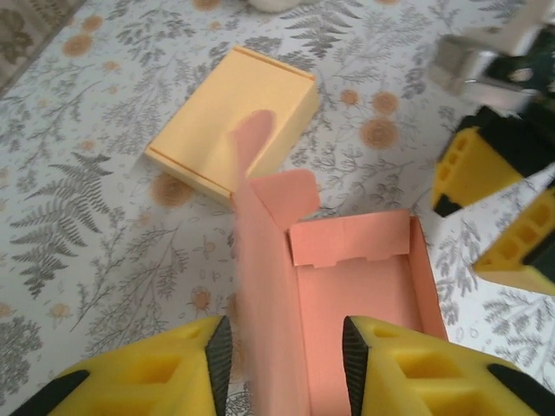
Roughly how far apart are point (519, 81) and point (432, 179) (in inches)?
7.41

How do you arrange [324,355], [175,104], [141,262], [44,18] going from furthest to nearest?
[44,18] → [175,104] → [141,262] → [324,355]

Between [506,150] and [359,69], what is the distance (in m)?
0.212

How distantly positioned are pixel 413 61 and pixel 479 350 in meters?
0.306

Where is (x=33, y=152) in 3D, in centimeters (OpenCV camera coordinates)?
(-28.1, -6.3, 38.0)

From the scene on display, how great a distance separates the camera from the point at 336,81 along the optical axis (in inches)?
15.07

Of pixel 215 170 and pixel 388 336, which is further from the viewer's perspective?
pixel 215 170

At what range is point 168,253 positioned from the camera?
321 mm

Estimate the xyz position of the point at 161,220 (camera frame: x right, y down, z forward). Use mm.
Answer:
(-118, 12, 335)

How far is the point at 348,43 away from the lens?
1.323 ft

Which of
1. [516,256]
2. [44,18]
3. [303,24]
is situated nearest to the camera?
[516,256]

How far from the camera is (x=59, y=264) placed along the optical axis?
0.325 metres

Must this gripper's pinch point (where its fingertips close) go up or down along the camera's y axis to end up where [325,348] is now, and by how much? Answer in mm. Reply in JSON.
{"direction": "down", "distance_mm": 81}

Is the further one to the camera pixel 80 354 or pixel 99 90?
pixel 99 90

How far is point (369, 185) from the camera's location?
33.1cm

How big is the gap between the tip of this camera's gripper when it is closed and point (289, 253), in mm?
188

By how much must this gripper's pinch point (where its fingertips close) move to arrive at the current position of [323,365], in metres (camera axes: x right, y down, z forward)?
(0.033, 0.092, 0.178)

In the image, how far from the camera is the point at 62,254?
0.329m

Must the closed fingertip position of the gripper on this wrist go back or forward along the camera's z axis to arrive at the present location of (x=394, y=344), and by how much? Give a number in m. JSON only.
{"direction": "back", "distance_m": 0.022}

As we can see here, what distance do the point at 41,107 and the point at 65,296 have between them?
0.794 feet

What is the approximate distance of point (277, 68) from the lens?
34.3 centimetres

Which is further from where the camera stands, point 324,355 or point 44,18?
point 44,18

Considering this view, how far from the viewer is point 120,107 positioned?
1.296ft

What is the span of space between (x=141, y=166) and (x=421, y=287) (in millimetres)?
297

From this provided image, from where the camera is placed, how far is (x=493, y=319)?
0.902ft

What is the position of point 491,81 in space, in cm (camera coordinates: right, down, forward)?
(9.2, -5.6, 14.7)

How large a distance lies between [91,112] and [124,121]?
0.155 ft
